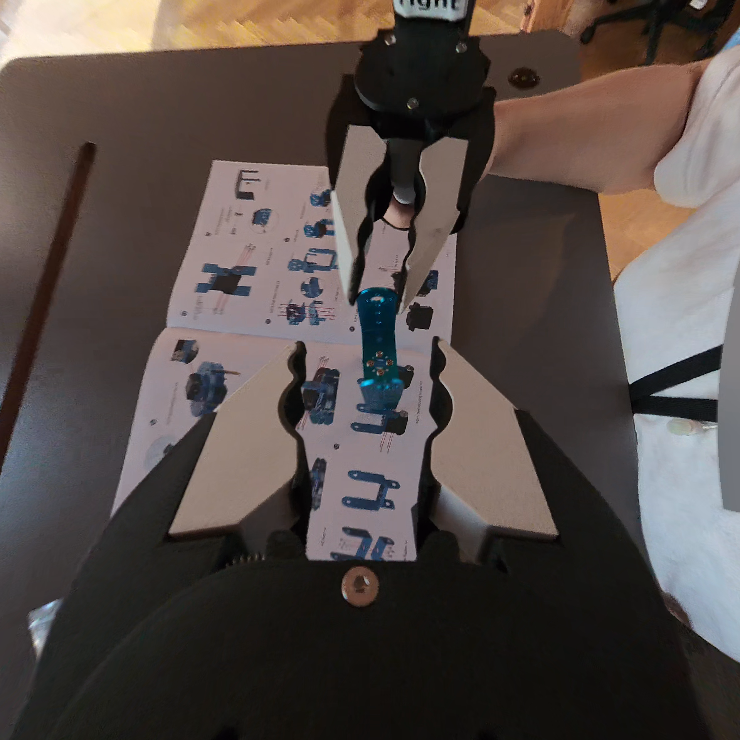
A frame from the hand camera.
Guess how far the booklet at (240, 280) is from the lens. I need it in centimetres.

32.3 centimetres.

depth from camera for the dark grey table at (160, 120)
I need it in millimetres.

It's about 384 millimetres away.

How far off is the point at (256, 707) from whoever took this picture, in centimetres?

Close to 3.9 centimetres.

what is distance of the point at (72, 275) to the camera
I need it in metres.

It's about 0.337 metres away.

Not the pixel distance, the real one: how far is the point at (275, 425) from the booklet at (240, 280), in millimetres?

Somewhere around 282 millimetres.

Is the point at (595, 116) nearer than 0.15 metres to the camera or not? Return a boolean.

false

